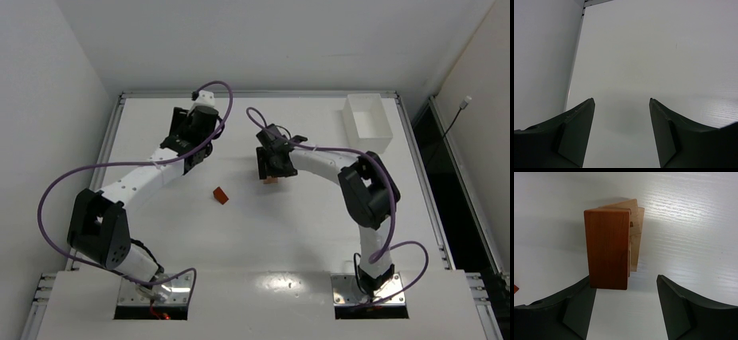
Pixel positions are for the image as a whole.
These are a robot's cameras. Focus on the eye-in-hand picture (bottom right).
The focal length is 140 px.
Say how far the tool tip is from the reddish-brown top block located at (606,249).

60 mm

From the camera, how far is the wood block tower located at (615,242)?

95 mm

Lateral offset, tool tip to the wood block tower located at (615,242)?

6 mm to the left

